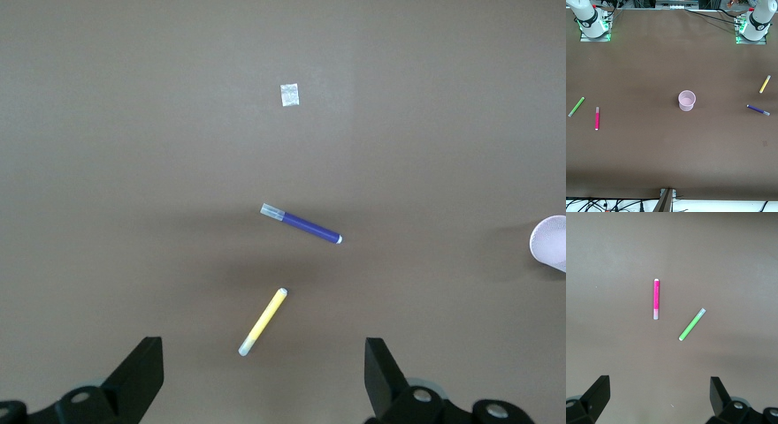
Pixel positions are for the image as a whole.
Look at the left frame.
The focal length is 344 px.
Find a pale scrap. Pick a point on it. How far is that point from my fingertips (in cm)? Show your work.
Where the fingertips would meet: at (264, 345), depth ≈ 16.4 cm
Pale scrap: at (289, 94), depth ≈ 49.1 cm
Forward = object depth − fingertip depth = 49.1 − 16.4 = 32.7 cm
Right of the fingertips ≈ 1.6 cm
Down from the fingertips ≈ -23.6 cm
Total distance = √(forward² + right² + down²) = √(32.7² + 1.6² + (-23.6)²) = 40.4 cm
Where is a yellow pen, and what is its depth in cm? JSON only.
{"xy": [262, 320], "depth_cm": 55.0}
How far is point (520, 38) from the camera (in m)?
0.483
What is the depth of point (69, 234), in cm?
52.5
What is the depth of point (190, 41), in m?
0.472
